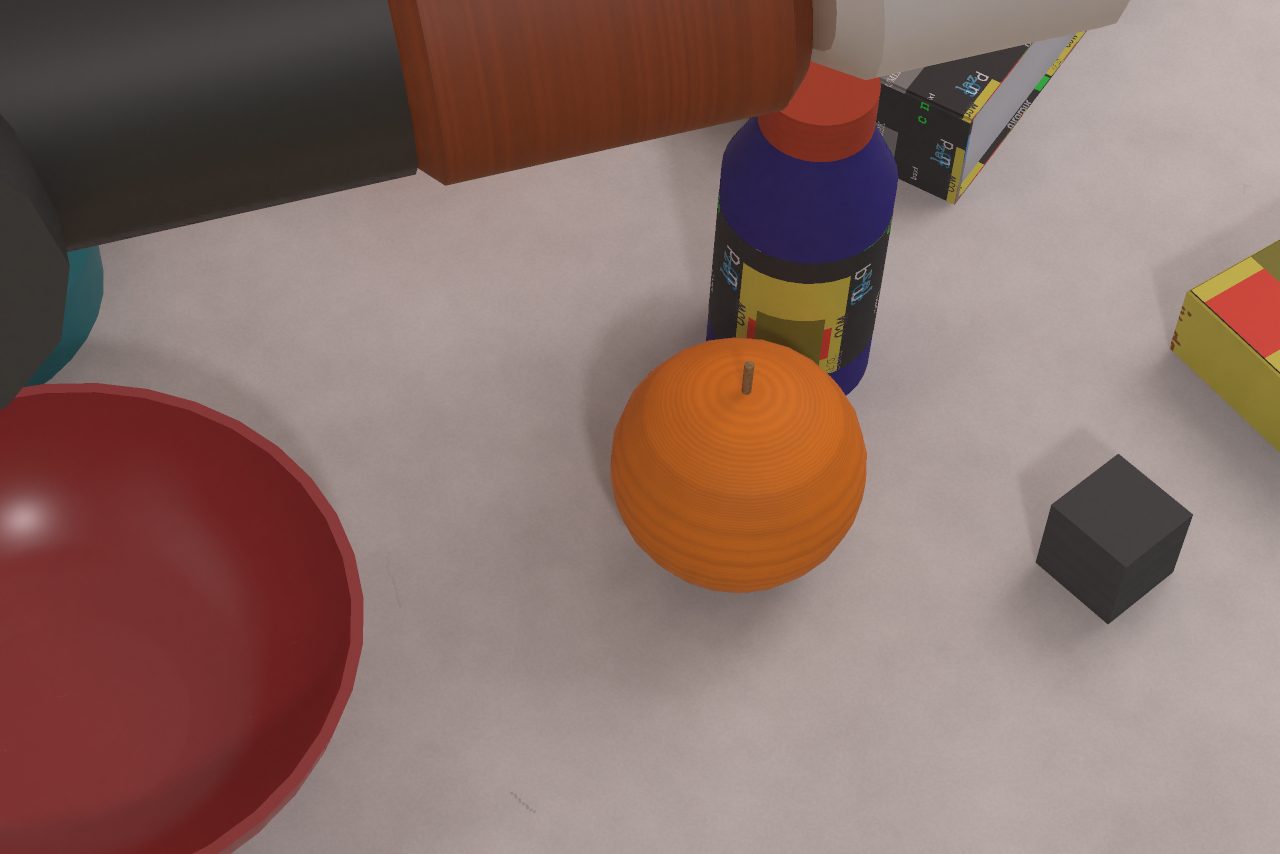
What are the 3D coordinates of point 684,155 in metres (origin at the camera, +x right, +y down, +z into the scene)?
(0.013, -0.081, 0.775)

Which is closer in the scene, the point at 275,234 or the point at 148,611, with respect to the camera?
the point at 148,611

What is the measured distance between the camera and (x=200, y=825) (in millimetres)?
618

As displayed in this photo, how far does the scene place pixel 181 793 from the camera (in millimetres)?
630

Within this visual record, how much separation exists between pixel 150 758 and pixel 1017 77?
12.89 inches

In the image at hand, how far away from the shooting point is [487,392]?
716 millimetres

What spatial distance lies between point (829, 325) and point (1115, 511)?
9.0 cm

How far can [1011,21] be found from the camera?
293 mm

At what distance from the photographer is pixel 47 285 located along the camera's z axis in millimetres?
292

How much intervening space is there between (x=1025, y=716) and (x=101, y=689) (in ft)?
0.764

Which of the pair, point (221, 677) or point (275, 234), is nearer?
point (221, 677)

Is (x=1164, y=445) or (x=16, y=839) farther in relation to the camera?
(x=1164, y=445)

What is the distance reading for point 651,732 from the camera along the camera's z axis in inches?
25.62

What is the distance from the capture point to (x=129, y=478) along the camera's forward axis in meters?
0.665

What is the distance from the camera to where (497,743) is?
25.47 inches

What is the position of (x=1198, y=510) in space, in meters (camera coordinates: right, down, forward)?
(0.151, 0.023, 0.700)

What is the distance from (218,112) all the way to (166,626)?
1.264 feet
